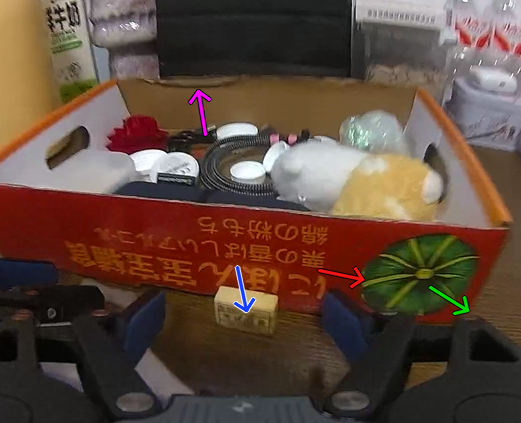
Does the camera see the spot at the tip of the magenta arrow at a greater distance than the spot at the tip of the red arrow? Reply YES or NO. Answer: YES
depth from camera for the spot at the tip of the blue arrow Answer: The estimated depth of the spot at the tip of the blue arrow from the camera is 6.9 inches.
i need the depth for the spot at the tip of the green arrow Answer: The distance from the camera to the spot at the tip of the green arrow is 6.7 inches.
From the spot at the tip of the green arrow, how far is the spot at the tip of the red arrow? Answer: The spot at the tip of the green arrow and the spot at the tip of the red arrow sit about 2.6 inches from each other.
